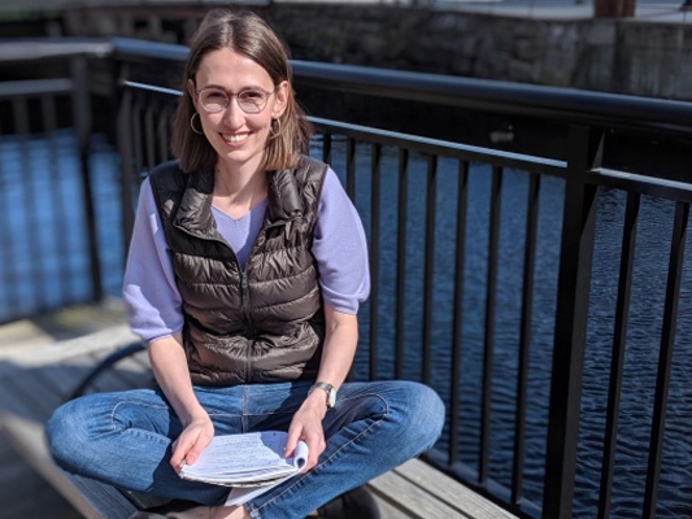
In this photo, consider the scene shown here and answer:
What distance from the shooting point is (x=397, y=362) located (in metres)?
2.65

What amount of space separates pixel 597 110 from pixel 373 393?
749mm

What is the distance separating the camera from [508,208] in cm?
295

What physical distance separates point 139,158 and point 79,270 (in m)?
4.71

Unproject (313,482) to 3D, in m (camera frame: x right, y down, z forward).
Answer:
(-0.07, 0.47, 1.81)

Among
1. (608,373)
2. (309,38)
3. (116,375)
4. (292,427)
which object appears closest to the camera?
(292,427)

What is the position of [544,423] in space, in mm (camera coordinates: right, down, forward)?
(676, 559, 2950)

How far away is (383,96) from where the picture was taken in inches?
90.6

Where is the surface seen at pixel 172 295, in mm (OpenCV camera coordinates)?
(-390, 80, 1934)

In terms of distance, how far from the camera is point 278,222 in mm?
1861

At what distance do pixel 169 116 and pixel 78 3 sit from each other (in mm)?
18919

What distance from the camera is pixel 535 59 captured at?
9919mm

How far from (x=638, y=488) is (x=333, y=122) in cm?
129

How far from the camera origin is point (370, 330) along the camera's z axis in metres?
2.67

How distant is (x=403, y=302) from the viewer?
255 cm

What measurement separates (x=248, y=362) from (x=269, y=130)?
519mm

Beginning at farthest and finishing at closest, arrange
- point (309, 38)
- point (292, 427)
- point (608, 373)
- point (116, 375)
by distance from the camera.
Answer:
point (309, 38) → point (116, 375) → point (608, 373) → point (292, 427)

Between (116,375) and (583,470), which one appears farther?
(116,375)

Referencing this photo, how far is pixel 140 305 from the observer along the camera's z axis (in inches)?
75.6

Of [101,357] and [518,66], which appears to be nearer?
[101,357]

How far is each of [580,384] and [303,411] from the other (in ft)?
2.26

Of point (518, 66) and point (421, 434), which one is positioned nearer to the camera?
point (421, 434)

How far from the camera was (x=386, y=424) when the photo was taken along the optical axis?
5.80 feet
